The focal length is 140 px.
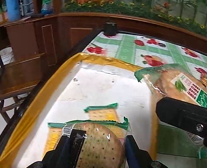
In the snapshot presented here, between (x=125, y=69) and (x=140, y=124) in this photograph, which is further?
(x=125, y=69)

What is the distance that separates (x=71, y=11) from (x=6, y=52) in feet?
3.411

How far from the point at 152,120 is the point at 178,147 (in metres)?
0.070

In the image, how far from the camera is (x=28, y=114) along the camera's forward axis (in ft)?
0.576

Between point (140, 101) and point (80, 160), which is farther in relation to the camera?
point (140, 101)

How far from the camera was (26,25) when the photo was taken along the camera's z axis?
1.135 metres

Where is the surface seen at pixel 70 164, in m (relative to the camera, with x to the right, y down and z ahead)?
(-0.026, 0.064, 0.095)

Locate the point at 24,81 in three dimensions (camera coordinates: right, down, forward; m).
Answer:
(-0.477, -0.031, 0.741)

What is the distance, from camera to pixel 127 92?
28.6 cm

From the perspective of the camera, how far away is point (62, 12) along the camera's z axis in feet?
4.018

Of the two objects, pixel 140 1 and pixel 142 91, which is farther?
pixel 140 1

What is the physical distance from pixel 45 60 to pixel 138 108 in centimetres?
87.1

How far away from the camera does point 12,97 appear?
28.26 inches

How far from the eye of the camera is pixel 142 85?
0.307 meters

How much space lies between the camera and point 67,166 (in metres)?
0.091

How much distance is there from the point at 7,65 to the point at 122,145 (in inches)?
44.87

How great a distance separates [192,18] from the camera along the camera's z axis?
1.046m
